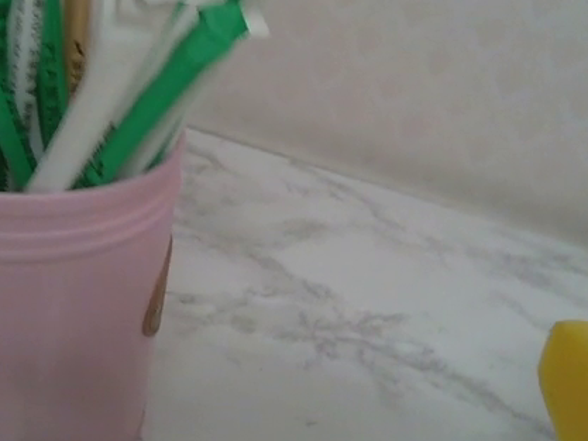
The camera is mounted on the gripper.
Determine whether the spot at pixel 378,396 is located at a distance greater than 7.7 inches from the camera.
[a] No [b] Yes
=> [b]
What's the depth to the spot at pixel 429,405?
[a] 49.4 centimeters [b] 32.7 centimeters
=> [b]
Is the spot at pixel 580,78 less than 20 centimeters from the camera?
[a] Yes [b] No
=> [b]
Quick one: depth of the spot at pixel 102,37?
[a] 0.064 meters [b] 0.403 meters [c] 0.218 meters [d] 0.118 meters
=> [d]
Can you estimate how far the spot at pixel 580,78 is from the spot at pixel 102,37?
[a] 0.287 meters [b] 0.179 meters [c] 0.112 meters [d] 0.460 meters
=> [d]
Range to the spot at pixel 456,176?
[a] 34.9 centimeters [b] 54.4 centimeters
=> [b]
